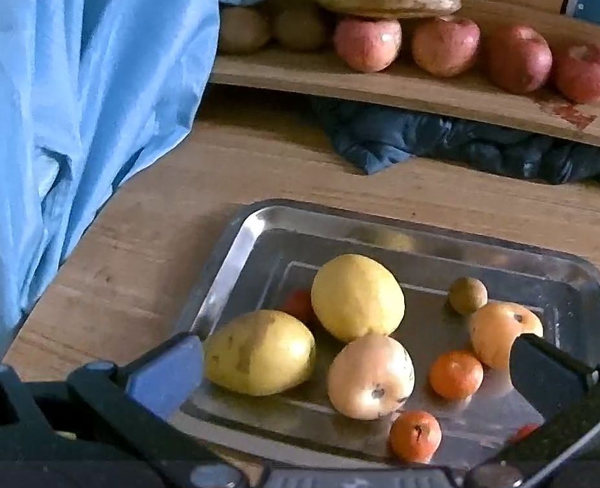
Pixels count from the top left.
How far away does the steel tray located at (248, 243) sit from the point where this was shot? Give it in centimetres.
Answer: ~38.0 cm
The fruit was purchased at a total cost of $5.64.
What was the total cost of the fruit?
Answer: $5.64
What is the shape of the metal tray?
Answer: The metal tray is rectangular with rounded corners.
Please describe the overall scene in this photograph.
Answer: A shiny metal tray holding several yellow, orange and brownish fruits rests on a wooden surface, with dark gripper parts visible along the lower edge. Behind it, red fruits and other items sit on a wooden shelf. Light blue fabric hangs on the left, and a dark, puffy fabric lies beneath the shelf.
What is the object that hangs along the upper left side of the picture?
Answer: It is a piece of light blue fabric.
